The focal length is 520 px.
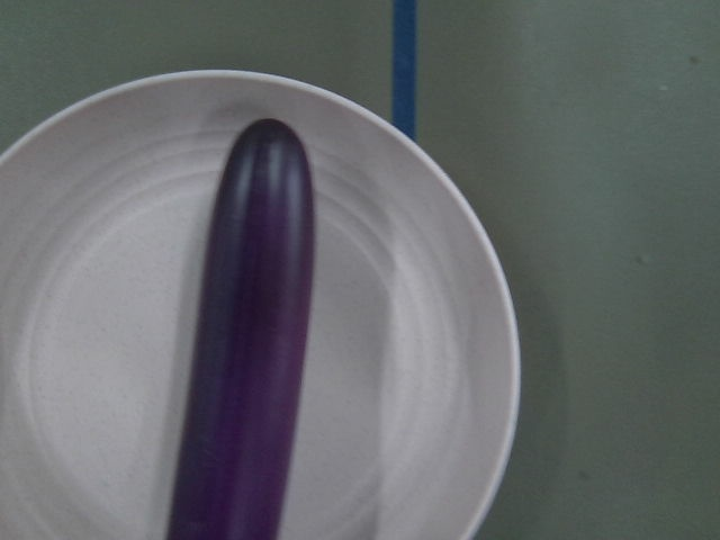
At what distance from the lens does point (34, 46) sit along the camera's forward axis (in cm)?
22.8

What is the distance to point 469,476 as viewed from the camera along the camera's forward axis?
0.208 m

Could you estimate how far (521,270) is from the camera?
217 millimetres

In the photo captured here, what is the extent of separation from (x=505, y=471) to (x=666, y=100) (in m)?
0.169

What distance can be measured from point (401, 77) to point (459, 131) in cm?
3.4

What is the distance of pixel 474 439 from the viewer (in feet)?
0.689

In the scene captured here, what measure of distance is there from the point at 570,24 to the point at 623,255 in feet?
0.328

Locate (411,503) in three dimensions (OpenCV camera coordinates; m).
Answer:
(0.021, 0.094, 0.215)

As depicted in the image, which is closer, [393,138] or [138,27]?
[393,138]

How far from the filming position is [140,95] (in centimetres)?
19.0

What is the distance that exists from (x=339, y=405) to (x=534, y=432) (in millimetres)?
82

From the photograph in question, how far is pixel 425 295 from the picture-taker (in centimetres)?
21.6

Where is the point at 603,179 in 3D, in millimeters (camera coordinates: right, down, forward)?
(101, -39, 217)

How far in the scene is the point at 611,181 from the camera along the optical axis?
0.217 meters

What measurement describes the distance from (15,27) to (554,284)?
0.847ft

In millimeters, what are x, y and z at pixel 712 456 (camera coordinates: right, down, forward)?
(144, 75, 213)

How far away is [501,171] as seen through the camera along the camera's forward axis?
219mm

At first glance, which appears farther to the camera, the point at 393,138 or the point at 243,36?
the point at 243,36

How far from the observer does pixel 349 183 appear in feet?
0.709

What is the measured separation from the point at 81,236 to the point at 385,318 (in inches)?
5.13
